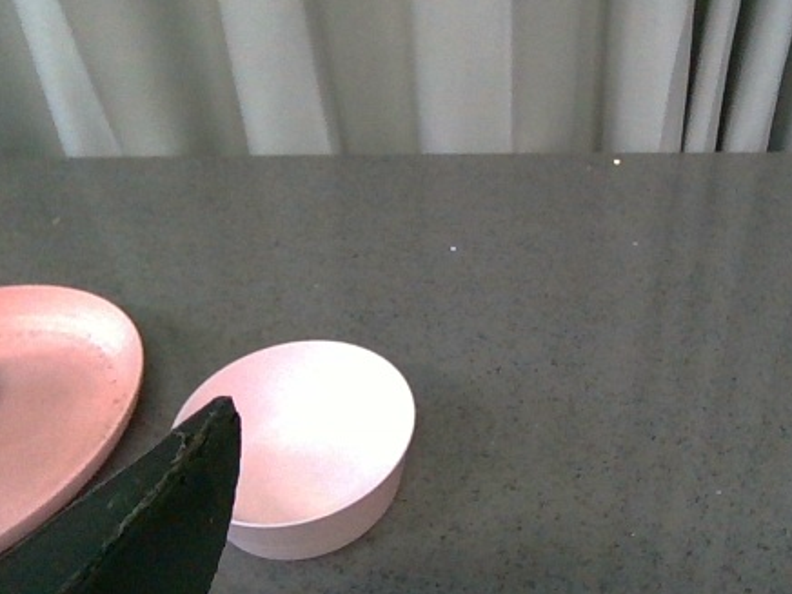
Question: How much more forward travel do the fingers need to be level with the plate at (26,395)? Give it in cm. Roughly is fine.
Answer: Approx. 26 cm

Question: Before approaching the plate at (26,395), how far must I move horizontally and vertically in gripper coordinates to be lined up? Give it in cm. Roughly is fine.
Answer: 28 cm left; 22 cm down

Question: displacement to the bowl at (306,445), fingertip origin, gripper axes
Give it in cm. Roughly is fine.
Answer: 11 cm left; 22 cm down; 22 cm forward

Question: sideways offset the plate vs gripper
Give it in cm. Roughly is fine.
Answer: 28 cm left

